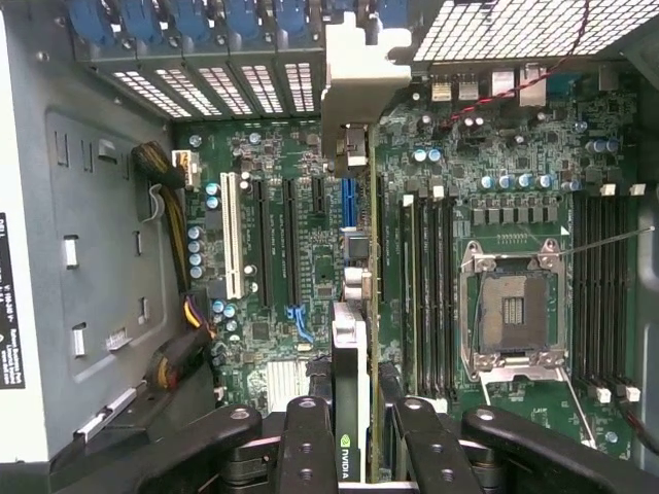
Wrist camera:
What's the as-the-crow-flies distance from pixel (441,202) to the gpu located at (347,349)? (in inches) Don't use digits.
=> seven inches
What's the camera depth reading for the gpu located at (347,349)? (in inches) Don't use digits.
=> five inches
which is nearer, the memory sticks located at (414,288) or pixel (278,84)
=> pixel (278,84)
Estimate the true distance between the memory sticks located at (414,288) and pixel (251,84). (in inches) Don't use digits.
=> six inches
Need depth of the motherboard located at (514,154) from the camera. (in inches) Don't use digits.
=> eleven inches
